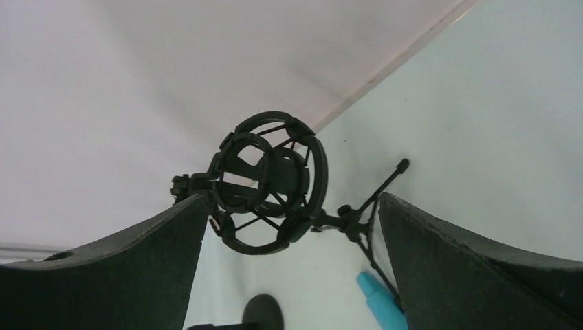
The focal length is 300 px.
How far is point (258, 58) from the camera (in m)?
0.46
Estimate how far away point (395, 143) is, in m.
0.45
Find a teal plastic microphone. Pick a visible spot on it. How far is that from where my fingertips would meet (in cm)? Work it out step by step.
Where the fingertips would meet: pixel (293, 200), depth ≈ 14.9 cm
Teal plastic microphone: pixel (387, 313), depth ≈ 35.8 cm
Ahead = object depth - fingertip depth = 35.8 - 14.9 = 20.9 cm
Right of the fingertips ≈ 11.4 cm
Down from the fingertips ≈ 16.2 cm
Distance = sqrt(ahead^2 + right^2 + down^2) = sqrt(20.9^2 + 11.4^2 + 16.2^2) = 28.8 cm
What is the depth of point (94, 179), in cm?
60.7
